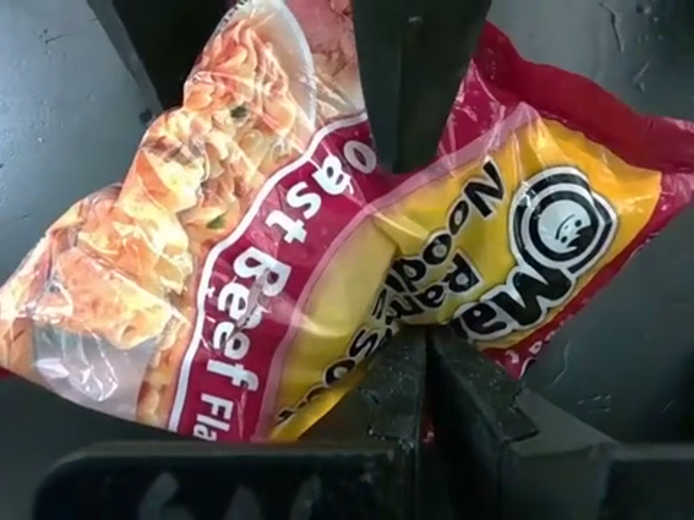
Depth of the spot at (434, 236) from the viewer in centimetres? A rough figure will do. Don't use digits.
nine centimetres
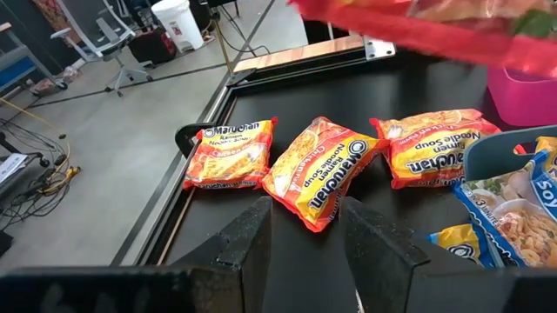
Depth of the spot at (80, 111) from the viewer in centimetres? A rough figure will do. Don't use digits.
three hundred thirty-seven centimetres
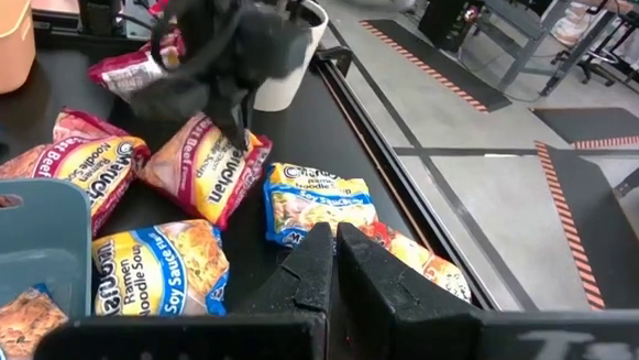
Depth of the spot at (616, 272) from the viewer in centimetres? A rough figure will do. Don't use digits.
one hundred eighty-three centimetres
